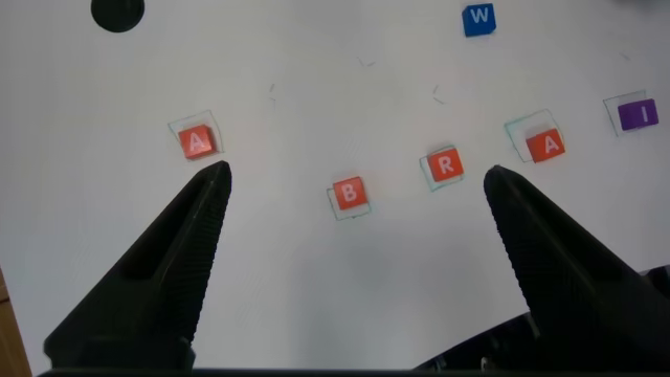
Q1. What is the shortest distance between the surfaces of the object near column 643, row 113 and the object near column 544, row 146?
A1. roughly 8.2 cm

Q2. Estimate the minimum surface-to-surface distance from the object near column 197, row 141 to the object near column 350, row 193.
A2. roughly 13.2 cm

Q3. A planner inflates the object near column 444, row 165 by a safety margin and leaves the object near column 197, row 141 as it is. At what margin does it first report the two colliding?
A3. roughly 23.0 cm

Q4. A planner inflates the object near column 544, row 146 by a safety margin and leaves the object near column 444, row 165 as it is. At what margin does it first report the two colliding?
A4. roughly 8.1 cm

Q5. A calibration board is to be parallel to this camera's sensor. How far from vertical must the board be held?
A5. roughly 86°

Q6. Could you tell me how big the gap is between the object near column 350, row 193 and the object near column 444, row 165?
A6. roughly 7.5 cm

